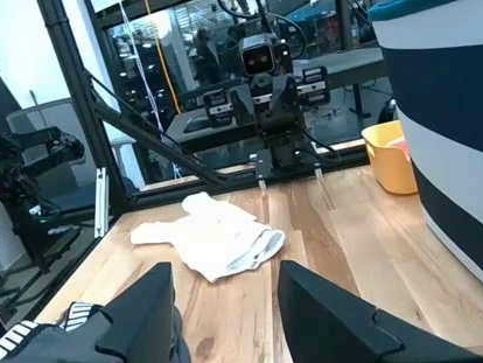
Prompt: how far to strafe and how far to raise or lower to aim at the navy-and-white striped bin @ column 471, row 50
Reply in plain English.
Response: You point straight at the navy-and-white striped bin after moving 13 centimetres to the right and 7 centimetres up.

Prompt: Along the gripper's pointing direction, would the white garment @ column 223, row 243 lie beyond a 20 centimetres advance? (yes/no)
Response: yes

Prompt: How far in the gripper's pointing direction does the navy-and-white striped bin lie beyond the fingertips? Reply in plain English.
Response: The forward distance from the fingertips along the tool axis to the navy-and-white striped bin is 12 centimetres.

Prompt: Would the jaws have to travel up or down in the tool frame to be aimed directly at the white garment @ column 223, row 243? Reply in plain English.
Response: In the end effector's frame, the vertical direction toward the white garment @ column 223, row 243 is down.

